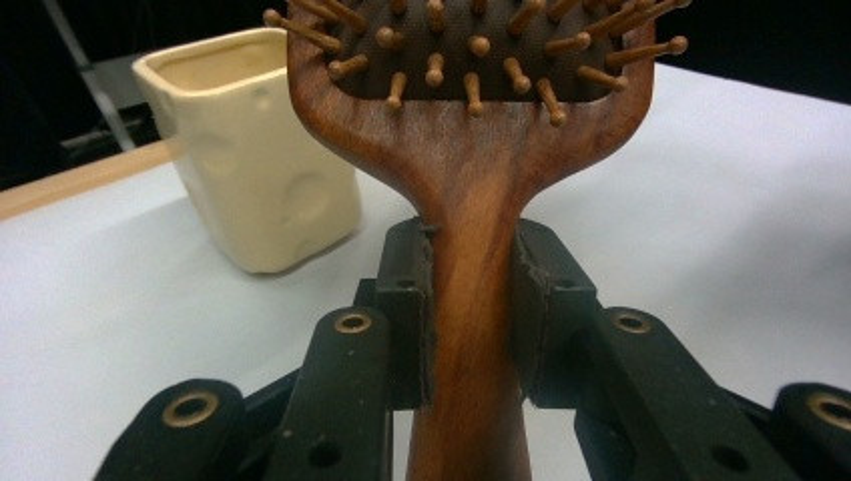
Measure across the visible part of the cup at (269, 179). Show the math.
Actual size ≈ 12.9 cm
Endpoints: (201, 43), (307, 255)
Size in the image = √((307 - 201)² + (255 - 43)²) = 237 px
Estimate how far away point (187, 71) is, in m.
0.233
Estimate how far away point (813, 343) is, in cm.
20.5
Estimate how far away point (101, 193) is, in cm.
33.6
